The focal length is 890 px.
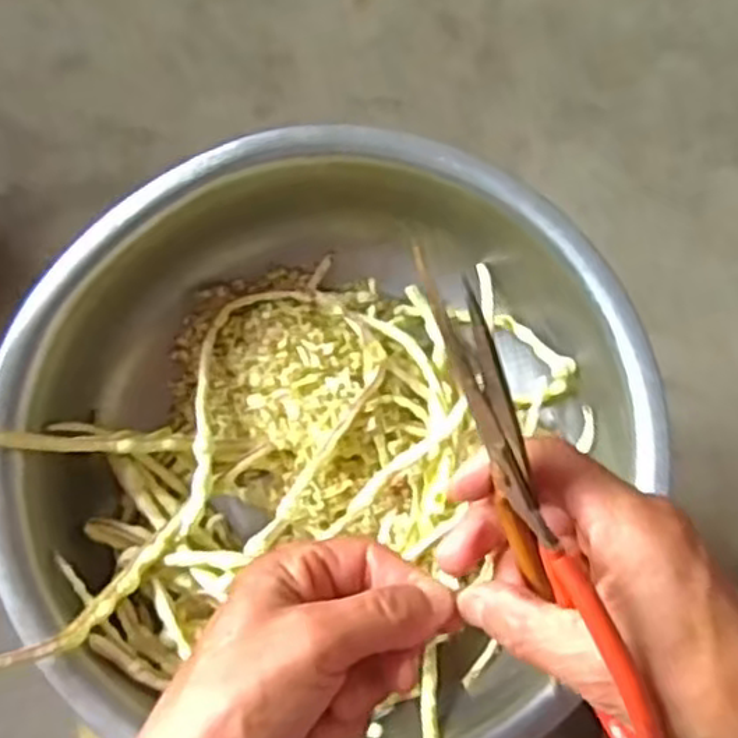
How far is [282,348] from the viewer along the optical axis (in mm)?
543

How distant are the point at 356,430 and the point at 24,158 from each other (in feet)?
2.157

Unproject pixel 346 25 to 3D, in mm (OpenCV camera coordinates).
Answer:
(-27, -416, 1058)

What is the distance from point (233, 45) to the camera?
104.9 centimetres

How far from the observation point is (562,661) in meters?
0.311

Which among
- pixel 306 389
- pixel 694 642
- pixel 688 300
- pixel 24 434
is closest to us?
pixel 694 642

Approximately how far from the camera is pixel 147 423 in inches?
22.11

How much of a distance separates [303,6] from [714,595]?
0.943 m

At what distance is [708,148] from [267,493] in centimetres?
72.7

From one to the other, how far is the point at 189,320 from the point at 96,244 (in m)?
0.090

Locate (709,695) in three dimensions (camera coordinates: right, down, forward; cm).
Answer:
(11.2, 10.7, 29.4)

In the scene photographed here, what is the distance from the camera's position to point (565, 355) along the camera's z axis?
20.96 inches

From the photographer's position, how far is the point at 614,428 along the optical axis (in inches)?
19.79

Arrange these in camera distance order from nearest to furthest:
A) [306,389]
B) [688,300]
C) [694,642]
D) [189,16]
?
1. [694,642]
2. [306,389]
3. [688,300]
4. [189,16]

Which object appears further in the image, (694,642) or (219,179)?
(219,179)

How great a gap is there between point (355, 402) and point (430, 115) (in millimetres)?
590

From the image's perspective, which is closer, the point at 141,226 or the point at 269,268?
the point at 141,226

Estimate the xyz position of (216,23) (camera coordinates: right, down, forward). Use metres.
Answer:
(-0.183, -0.417, 1.055)

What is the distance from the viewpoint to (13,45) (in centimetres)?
104.6

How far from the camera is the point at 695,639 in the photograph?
0.976ft

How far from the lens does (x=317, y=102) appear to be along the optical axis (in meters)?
1.025

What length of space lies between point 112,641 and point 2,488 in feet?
0.315

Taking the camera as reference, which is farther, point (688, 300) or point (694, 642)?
point (688, 300)
